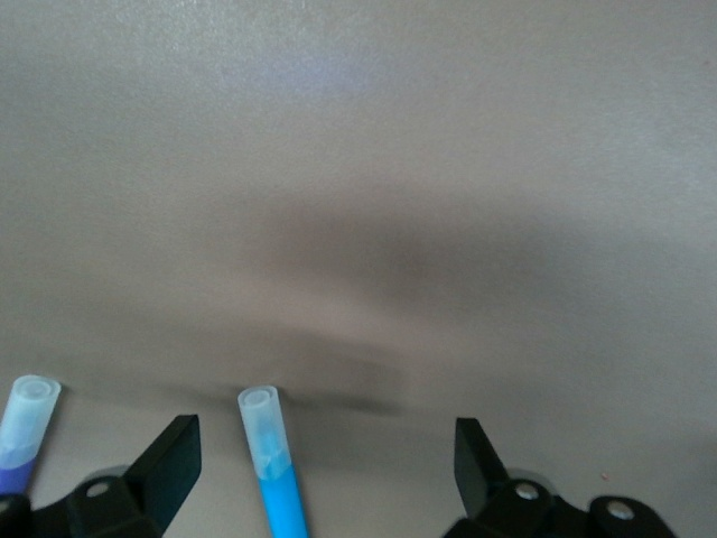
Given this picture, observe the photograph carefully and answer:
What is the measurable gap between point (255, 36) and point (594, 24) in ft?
0.35

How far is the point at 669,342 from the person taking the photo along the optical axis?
0.17 m

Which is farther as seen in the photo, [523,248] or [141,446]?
[141,446]

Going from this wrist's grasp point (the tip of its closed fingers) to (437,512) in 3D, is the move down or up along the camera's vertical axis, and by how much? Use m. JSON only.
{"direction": "down", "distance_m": 0.048}

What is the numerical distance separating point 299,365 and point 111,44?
127 mm

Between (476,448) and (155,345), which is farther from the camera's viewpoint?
(155,345)

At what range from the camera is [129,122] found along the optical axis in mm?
144

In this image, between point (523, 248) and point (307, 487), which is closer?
point (523, 248)

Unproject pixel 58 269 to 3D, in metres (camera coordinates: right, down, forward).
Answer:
(-0.111, 0.000, 0.158)

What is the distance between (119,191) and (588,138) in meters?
0.16

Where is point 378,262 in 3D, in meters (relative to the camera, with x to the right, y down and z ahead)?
(0.006, -0.003, 0.158)

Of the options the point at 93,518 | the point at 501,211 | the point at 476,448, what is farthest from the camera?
the point at 501,211

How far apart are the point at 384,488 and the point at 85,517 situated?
0.12 m

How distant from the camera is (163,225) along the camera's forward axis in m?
0.15

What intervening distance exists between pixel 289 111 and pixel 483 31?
0.219 ft

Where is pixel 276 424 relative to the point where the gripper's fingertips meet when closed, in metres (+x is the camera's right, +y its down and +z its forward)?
(-0.023, 0.001, 0.009)

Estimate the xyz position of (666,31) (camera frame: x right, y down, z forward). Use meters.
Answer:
(0.097, -0.076, 0.137)

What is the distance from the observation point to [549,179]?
15.0 centimetres

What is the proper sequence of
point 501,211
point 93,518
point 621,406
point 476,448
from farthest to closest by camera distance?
1. point 621,406
2. point 501,211
3. point 476,448
4. point 93,518

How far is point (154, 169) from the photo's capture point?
148mm

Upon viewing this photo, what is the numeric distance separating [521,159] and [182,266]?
0.13 m

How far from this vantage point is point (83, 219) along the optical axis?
0.15m

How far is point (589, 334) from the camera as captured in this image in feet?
0.55

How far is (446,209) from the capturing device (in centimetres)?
15.3

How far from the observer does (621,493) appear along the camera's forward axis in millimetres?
190

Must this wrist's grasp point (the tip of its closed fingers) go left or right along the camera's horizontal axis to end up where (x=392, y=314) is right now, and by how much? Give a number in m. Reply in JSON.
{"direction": "right", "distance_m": 0.023}

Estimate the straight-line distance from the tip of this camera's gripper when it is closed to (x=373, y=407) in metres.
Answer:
0.02
